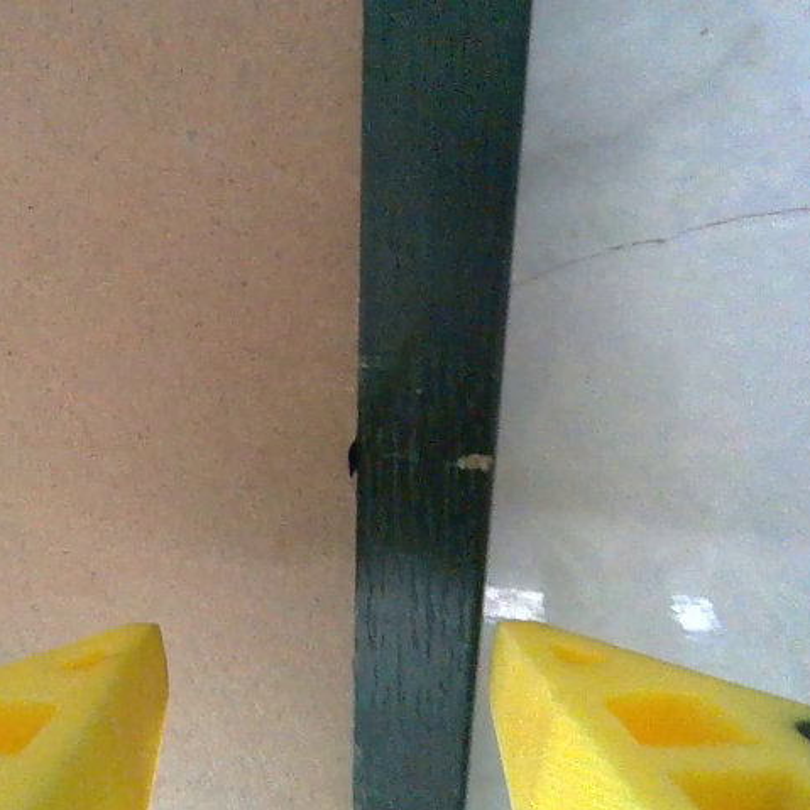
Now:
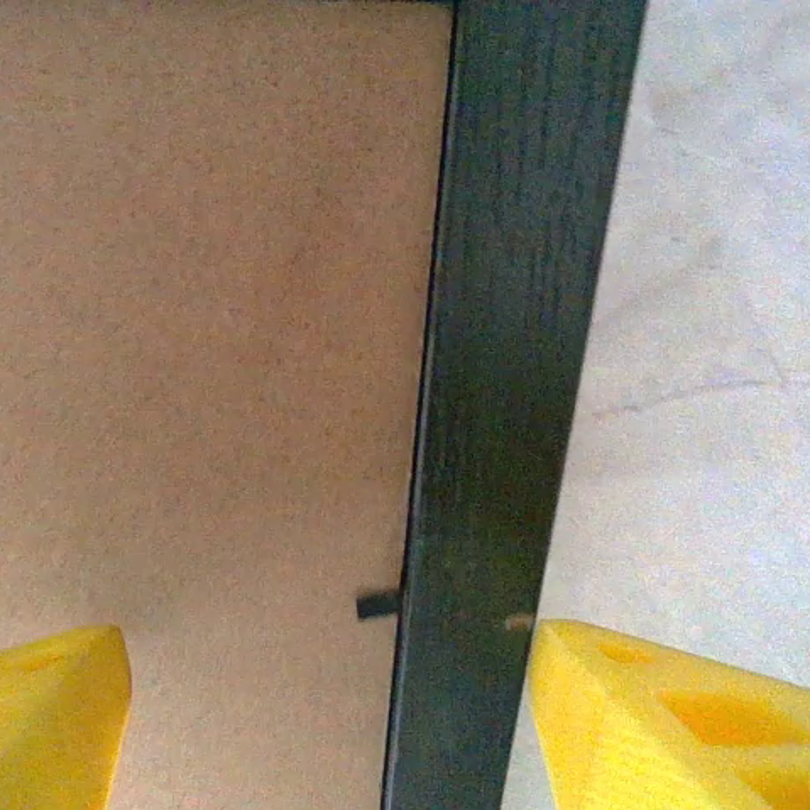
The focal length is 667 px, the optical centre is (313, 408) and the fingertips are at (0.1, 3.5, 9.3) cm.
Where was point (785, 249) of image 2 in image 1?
out of view
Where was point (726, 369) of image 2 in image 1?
[772, 189]
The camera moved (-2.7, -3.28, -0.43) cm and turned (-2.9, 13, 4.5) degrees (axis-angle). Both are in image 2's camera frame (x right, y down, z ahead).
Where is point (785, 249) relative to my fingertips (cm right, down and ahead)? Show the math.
In image 1: out of view, so can't triangulate
Depth ≈ 9.8 cm
Right of the camera = (x − centre x) × depth / focal length = (785 − 313) × 9.8 / 667 = 6.9 cm
Down from the camera = (y − centre y) × depth / focal length = (249 − 408) × 9.8 / 667 = -2.3 cm
From the fingertips = (right, down, depth) − fingertips = (6.9, -2.3, 9.8) − (0.1, 3.5, 9.3) = (6.8, -5.8, 0.5) cm
Between the fingers? no
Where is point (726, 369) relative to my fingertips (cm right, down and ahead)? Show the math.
In image 1: (772, 189)
Lens distortion: small
Corrected for the turn = (772, 189) rotated by (2.9, -13, -4.5) degrees = (565, 152)
Disparity in y = 152 − 369 = -217 px
Pixels from centre = 152 − 408 = -256 px
Depth = (focal length × move down − pixels from centre × move ahead) / disparity = (667 × (-3.28) − (-256) × (-0.43)) / (-217) = (-2187.76 − 110.08) / (-217) = -2297.84 / (-217) = 10.6 cm
Right of the camera = (x − centre x) × depth / focal length = (726 − 313) × 10.6 / 667 = 6.6 cm
Down from the camera = (y − centre y) × depth / focal length = (369 − 408) × 10.6 / 667 = -0.6 cm
From the fingertips = (right, down, depth) − fingertips = (6.6, -0.6, 10.6) − (0.1, 3.5, 9.3) = (6.5, -4.1, 1.3) cm
Between the fingers? no
